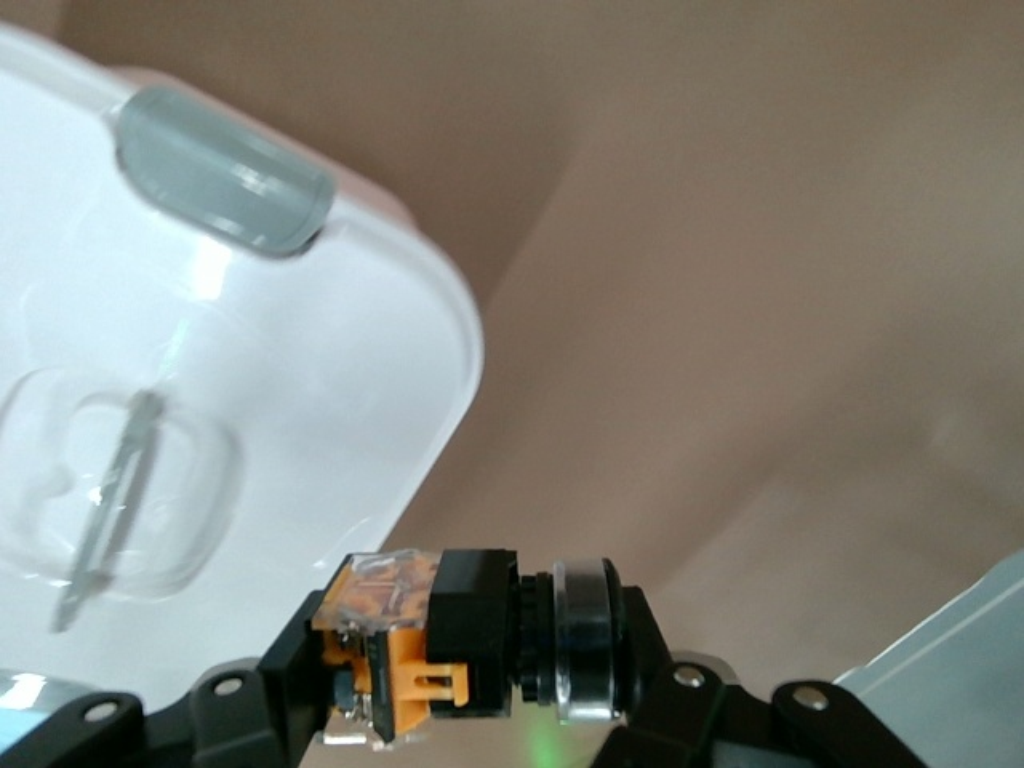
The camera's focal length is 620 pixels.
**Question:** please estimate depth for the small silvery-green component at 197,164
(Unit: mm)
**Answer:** about 197 millimeters

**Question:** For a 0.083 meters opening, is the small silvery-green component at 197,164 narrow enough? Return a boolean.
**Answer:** true

